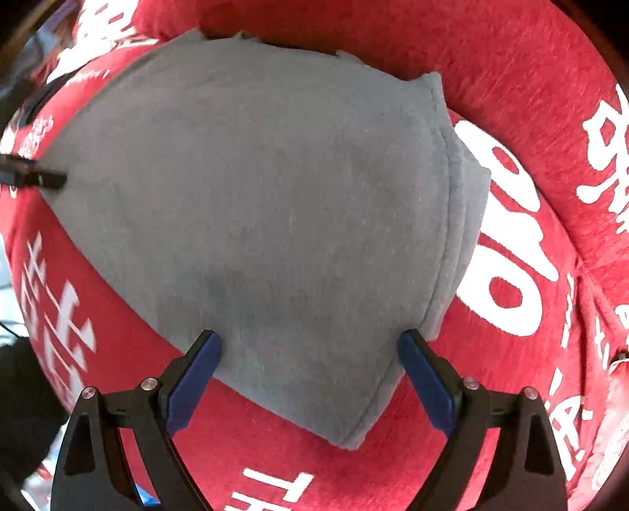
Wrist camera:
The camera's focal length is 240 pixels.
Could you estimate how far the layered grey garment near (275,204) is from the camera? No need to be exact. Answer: 6 inches.
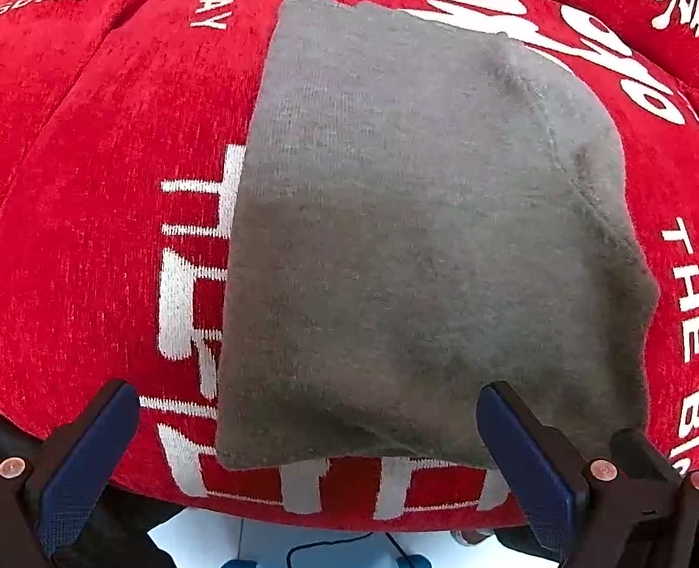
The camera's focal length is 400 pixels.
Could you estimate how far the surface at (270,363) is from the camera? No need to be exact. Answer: 5 inches.
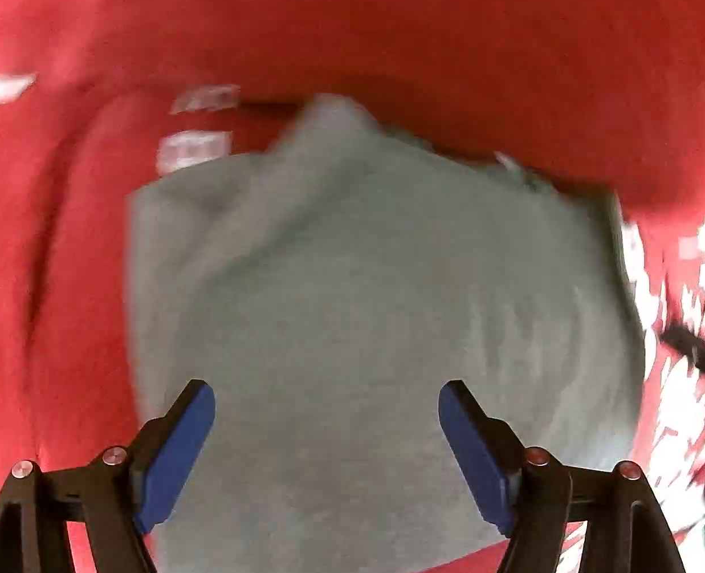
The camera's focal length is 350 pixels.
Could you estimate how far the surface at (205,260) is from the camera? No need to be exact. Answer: 6 inches.
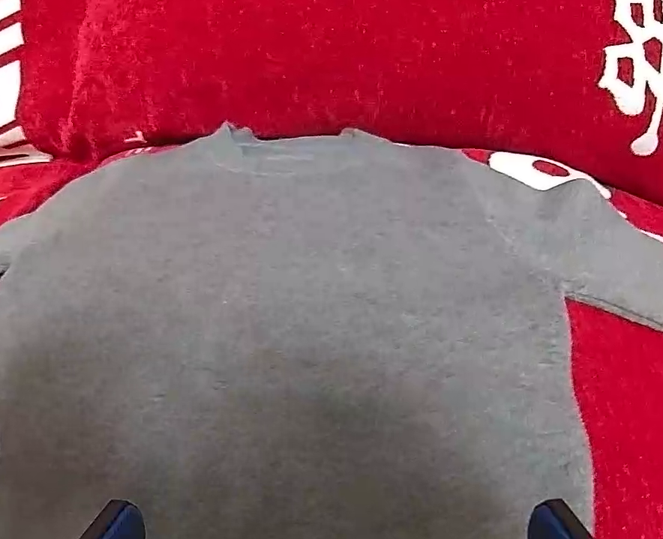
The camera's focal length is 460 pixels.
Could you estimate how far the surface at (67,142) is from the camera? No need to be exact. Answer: 20 inches.
